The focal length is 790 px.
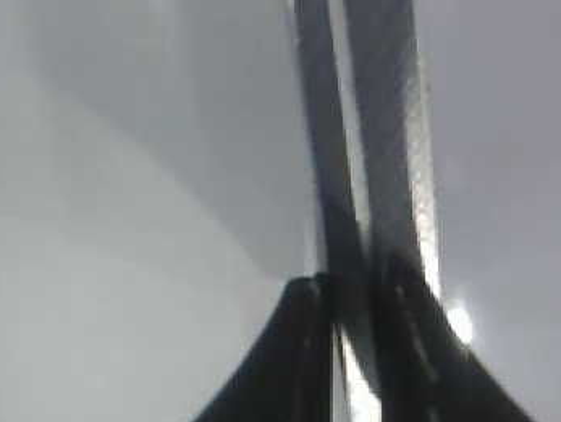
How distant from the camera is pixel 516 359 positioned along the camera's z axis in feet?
0.47

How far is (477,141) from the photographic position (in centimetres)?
12.2

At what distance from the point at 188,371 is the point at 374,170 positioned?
0.166ft

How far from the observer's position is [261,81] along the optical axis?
11.6cm

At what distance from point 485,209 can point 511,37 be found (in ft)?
0.10

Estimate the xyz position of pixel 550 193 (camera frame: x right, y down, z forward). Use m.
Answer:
(0.044, -0.003, 0.127)

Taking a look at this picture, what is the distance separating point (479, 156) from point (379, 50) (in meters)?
0.03

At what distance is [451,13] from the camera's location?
11.2 cm

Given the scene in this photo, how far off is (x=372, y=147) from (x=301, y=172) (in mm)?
12

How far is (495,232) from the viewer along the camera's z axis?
131 mm

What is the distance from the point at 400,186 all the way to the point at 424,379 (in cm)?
3.8

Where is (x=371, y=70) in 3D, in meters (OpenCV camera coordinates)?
(0.013, -0.020, 0.112)

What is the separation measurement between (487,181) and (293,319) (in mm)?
42

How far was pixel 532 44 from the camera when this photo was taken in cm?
11.4

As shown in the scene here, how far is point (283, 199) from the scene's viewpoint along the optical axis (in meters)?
0.13

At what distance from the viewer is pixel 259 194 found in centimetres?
12.5

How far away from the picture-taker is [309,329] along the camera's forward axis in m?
0.10

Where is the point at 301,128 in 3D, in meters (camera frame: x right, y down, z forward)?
(0.003, -0.012, 0.119)
